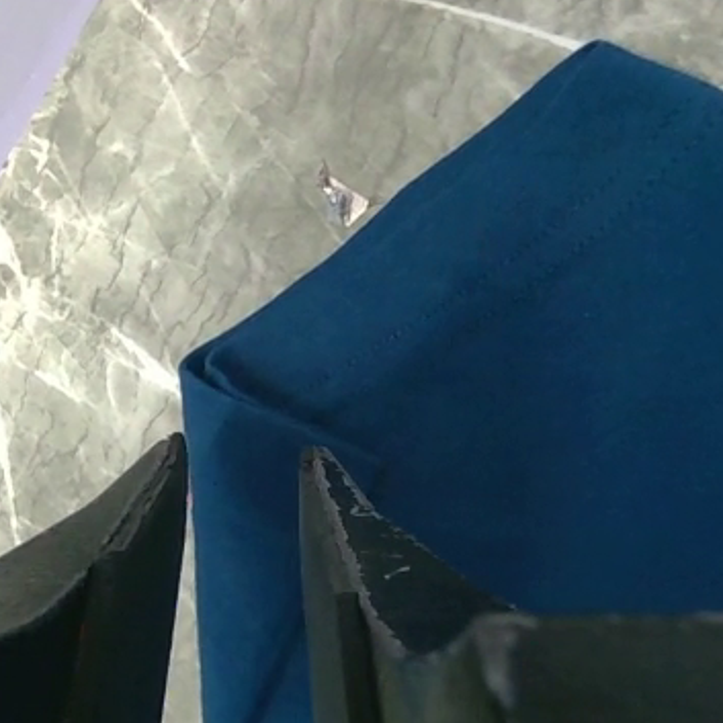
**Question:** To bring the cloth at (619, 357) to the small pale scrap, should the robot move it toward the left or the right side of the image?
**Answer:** Left

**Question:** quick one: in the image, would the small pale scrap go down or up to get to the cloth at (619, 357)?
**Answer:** Down

